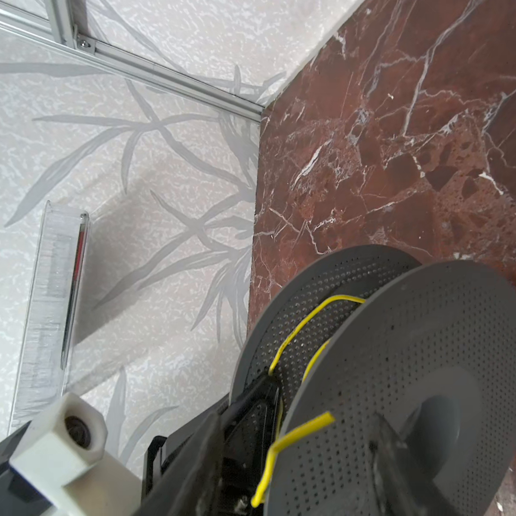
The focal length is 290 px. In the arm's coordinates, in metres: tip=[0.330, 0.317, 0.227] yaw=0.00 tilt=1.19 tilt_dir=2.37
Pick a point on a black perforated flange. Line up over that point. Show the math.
Black perforated flange: pixel (437, 336)
Where the gripper would land: (287, 425)
Error right in the picture ≈ -0.005 m (as if seen from straight overhead; perspective puts the point's pixel right of the landing spot)
Error up in the picture ≈ 0.026 m
Picture right, in the arm's axes = (cos(yaw), sin(yaw)) = (cos(0.00), sin(0.00)) = (1.000, 0.000)
Picture up, in the arm's axes = (-sin(yaw), cos(yaw)) = (0.000, 1.000)
Move = error right × picture right + error up × picture up = -0.005 × (1.000, 0.000) + 0.026 × (0.000, 1.000) = (-0.005, 0.026) m
Goal = tip + move = (0.330, 0.317) + (-0.005, 0.026) = (0.325, 0.343) m
Length of the move = √((-0.005)² + 0.026²) = 0.026 m
Lined up to begin with (within 0.02 m)? 0.026 ≥ 0.02, so no
